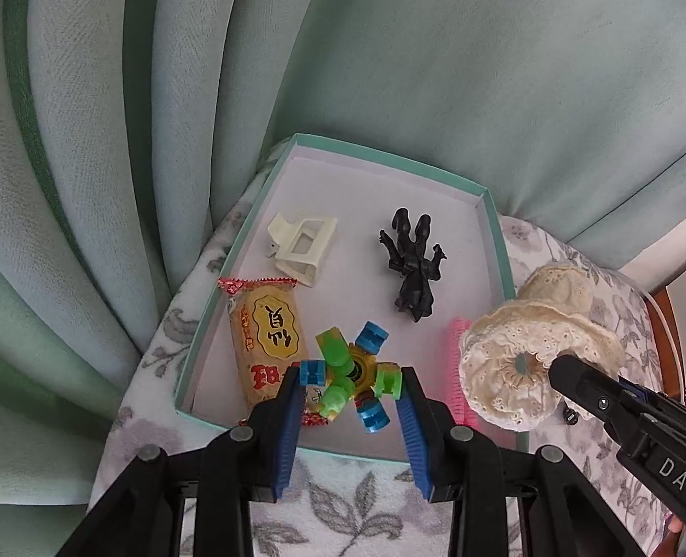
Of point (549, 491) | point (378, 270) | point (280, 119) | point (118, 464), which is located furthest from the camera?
point (280, 119)

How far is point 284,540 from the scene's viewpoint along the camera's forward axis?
13.3 centimetres

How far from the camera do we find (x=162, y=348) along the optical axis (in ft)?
0.61

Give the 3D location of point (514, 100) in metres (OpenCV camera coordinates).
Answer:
(0.168, -0.181, 0.237)

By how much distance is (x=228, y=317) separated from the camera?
0.21 m

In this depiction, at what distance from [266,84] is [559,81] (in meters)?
0.27

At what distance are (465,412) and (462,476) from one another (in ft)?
0.45

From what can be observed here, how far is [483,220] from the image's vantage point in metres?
0.32

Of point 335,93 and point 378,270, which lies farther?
point 335,93

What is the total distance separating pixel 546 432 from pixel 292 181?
1.123 feet

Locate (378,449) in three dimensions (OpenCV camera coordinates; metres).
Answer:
(0.023, 0.110, 0.178)

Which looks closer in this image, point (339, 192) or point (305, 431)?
point (305, 431)

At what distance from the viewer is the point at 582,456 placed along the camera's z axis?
0.626 feet

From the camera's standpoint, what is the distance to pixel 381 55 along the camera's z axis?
0.24m

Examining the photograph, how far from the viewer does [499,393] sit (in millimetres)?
143

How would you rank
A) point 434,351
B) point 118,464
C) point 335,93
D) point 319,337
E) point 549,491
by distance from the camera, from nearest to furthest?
point 549,491 < point 319,337 < point 118,464 < point 434,351 < point 335,93

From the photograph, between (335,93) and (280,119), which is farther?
(280,119)

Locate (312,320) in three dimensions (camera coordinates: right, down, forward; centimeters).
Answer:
(-2.2, 3.0, 22.3)

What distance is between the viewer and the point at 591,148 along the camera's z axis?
239mm

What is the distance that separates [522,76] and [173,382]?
15.28 inches

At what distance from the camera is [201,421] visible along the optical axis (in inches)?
5.61

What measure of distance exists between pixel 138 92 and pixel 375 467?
0.26 meters

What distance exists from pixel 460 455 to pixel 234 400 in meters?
0.15
